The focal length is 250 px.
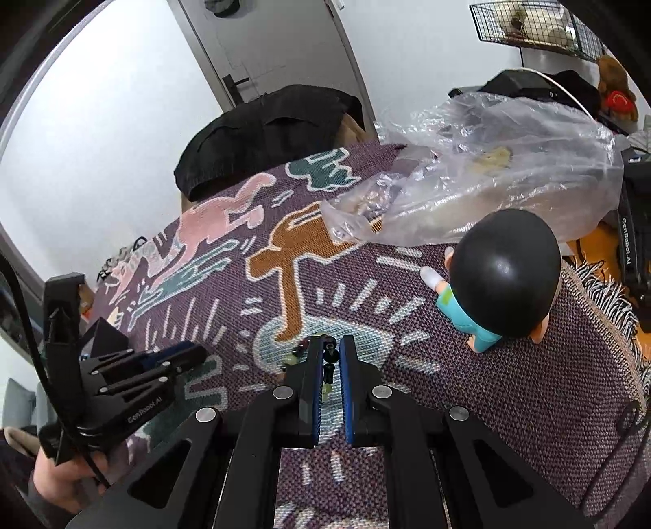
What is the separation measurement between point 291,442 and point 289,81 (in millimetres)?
1682

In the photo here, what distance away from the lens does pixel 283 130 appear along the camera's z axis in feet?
1.603

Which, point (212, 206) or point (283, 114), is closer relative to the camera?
point (212, 206)

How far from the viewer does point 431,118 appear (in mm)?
229

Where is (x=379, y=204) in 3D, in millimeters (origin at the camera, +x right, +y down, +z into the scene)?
(48, -73, 231)

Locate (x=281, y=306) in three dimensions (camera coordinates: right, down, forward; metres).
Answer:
(-0.043, 0.023, 0.224)

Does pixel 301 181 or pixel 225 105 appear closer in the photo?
pixel 301 181

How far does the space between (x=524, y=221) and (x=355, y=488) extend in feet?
0.543

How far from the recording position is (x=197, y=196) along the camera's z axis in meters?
0.547

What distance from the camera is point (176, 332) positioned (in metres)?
0.252

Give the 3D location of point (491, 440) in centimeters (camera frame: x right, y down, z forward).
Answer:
(4.7, 4.6, 5.0)

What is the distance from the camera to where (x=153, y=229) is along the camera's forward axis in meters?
1.549

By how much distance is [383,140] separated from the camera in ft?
0.847

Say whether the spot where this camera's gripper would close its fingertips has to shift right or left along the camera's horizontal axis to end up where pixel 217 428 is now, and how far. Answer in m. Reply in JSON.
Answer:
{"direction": "left", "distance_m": 0.034}

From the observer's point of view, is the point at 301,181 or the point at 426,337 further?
the point at 301,181

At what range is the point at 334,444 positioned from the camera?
0.132m

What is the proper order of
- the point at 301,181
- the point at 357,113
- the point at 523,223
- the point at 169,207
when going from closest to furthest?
the point at 523,223 < the point at 301,181 < the point at 357,113 < the point at 169,207

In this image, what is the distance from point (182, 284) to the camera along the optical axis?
1.022ft

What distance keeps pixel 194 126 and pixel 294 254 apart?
1.550m

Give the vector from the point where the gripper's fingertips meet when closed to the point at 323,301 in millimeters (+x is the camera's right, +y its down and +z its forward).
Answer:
(-6, -19, 81)

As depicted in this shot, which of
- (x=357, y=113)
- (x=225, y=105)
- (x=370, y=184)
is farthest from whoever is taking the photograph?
(x=225, y=105)

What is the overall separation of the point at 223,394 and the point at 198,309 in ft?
0.401

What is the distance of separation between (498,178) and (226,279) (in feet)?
0.940

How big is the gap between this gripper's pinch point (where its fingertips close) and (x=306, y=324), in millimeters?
74

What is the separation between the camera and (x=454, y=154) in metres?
0.182

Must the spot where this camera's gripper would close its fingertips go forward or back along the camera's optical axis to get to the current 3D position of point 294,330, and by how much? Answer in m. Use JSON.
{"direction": "forward", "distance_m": 0.072}

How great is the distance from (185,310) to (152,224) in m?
1.763
